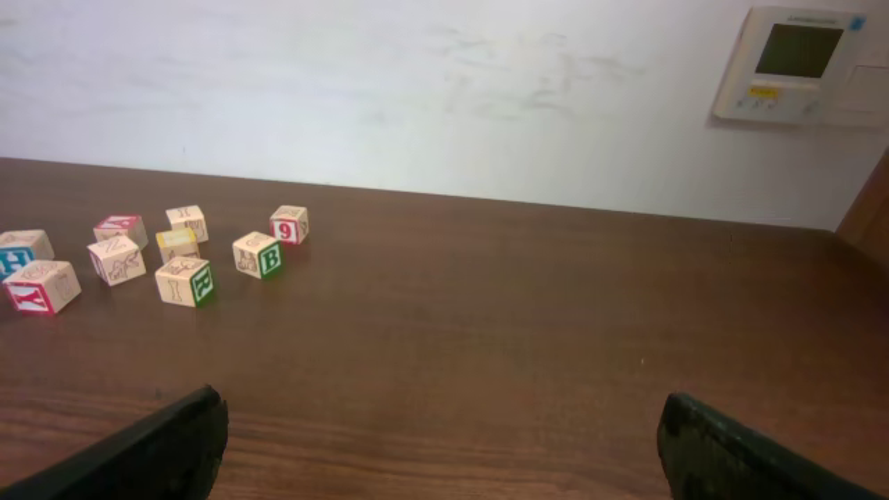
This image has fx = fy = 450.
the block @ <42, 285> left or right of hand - left
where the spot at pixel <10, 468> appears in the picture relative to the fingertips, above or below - below
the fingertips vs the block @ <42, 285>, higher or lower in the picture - lower
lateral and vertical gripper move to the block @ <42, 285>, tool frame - left 30.5 centimeters, then down 9.6 centimeters
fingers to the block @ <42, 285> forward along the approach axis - 22.4 centimeters
